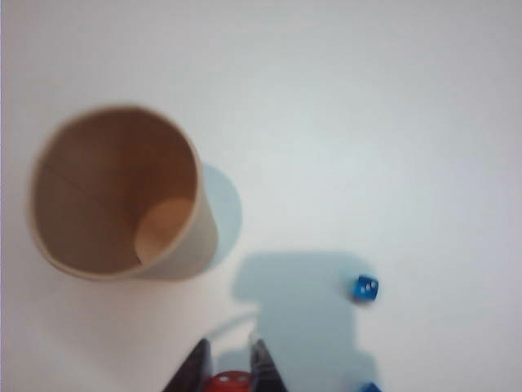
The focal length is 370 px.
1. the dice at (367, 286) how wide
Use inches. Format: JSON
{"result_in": 0.5}
